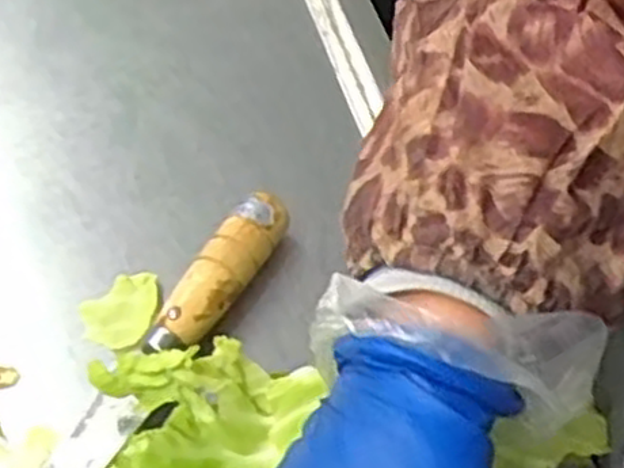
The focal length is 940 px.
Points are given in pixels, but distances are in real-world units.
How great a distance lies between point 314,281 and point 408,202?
173 millimetres

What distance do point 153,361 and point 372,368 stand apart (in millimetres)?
125

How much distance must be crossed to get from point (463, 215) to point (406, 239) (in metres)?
0.018

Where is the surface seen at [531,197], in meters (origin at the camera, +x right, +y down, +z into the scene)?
(0.061, -0.010, 0.268)

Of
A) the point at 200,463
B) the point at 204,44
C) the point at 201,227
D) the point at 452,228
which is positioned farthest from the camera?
the point at 204,44

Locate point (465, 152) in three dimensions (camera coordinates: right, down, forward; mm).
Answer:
(44, -23, 271)

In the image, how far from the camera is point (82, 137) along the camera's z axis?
0.470 m

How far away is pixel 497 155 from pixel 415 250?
36mm

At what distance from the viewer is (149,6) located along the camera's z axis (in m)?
0.528

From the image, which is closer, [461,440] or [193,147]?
[461,440]

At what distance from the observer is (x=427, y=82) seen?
29.2 centimetres

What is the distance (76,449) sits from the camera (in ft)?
1.198

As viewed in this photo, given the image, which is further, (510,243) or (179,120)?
(179,120)

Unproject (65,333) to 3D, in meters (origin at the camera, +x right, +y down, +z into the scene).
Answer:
(-0.110, 0.044, 0.413)

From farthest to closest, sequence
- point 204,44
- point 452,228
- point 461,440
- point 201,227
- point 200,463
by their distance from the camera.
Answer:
1. point 204,44
2. point 201,227
3. point 200,463
4. point 452,228
5. point 461,440

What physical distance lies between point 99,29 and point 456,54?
284 millimetres

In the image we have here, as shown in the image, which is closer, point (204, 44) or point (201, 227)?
point (201, 227)

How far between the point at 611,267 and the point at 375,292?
0.240 ft

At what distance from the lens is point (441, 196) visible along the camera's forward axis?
0.270m

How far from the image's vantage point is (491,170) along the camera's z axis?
0.886 ft

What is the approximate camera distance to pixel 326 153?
1.568 feet

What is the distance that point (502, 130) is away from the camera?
0.893 feet

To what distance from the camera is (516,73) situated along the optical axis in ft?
0.946
